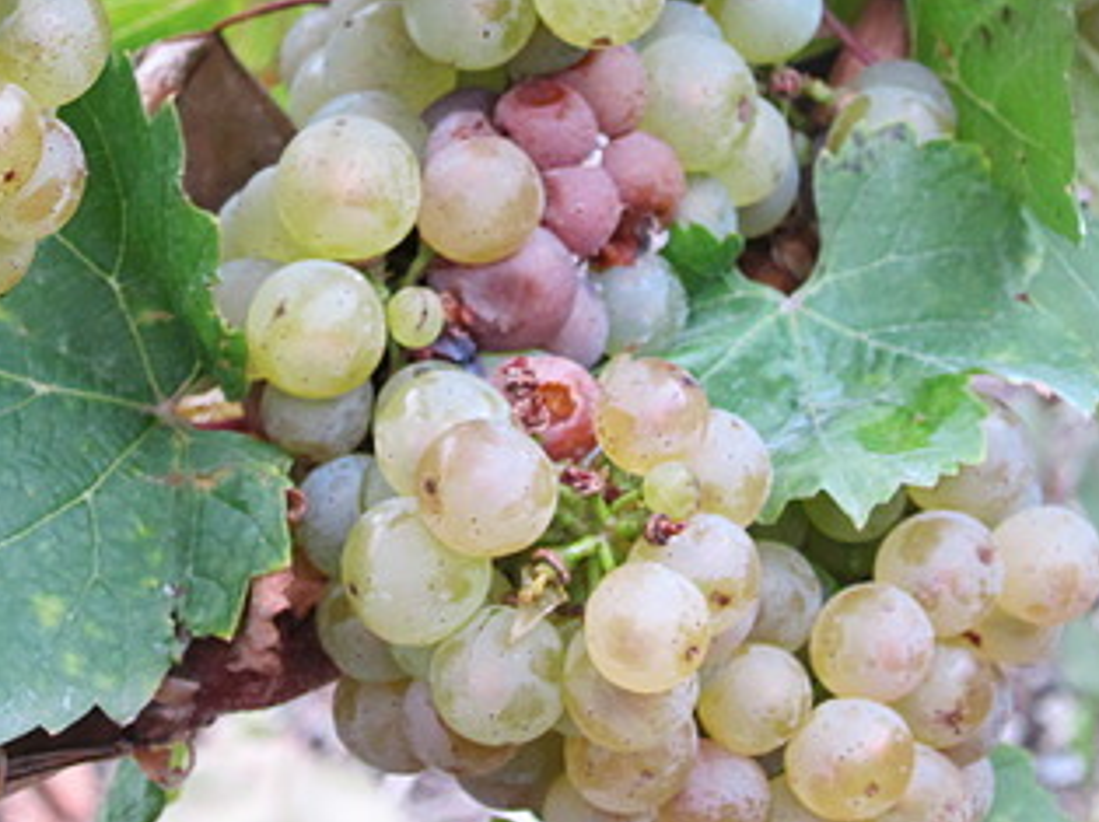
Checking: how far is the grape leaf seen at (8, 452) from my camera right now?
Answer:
about 43.9 centimeters
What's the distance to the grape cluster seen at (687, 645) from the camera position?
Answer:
about 40.2 centimeters
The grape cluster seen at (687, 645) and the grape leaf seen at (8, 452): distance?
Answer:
about 8.7 centimeters
